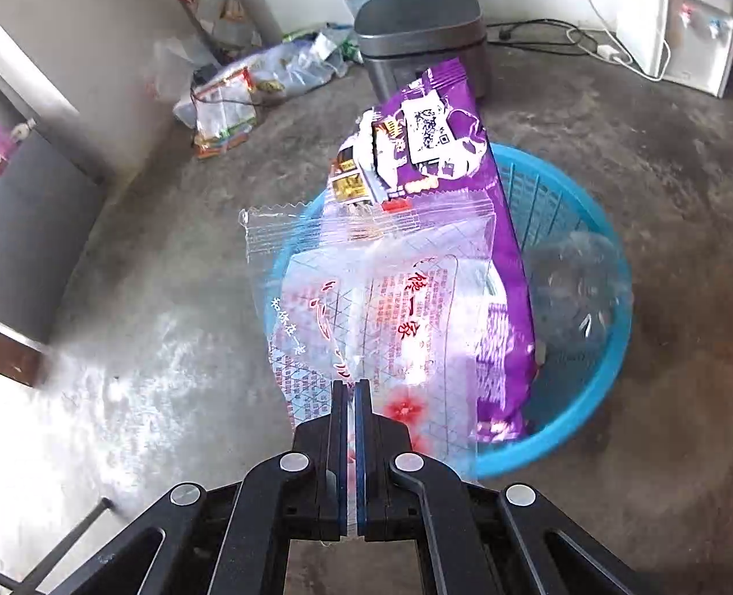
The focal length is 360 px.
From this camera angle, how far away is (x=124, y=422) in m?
0.52

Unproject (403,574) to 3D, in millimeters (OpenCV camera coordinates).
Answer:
(45, 321, 314)

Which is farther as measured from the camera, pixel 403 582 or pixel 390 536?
pixel 403 582

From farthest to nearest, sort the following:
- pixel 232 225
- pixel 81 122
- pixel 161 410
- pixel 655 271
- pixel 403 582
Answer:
1. pixel 81 122
2. pixel 232 225
3. pixel 161 410
4. pixel 655 271
5. pixel 403 582

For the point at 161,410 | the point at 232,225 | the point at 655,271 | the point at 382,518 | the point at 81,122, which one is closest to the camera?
the point at 382,518

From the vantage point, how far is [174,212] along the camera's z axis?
733 mm

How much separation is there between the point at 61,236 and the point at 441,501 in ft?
3.93

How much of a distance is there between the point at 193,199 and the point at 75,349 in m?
0.50

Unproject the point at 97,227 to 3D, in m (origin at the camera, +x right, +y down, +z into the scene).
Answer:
(-0.866, -0.235, 0.878)

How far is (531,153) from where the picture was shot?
1.669 ft

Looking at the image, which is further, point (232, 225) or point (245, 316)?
point (232, 225)

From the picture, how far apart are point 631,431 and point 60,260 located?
1349mm

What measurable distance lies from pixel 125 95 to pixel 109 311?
0.72m

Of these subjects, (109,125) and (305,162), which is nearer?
(305,162)

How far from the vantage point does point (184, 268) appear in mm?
628

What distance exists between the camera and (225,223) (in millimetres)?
644

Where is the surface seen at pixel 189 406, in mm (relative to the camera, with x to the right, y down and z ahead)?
(-282, 173, 489)

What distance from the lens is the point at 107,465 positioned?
487 millimetres

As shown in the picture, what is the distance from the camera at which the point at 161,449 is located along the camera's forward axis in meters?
0.47

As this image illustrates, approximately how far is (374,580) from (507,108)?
787mm

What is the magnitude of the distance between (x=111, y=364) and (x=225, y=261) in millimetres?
347

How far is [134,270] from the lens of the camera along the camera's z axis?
689 millimetres

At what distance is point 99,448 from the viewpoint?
1.672 ft
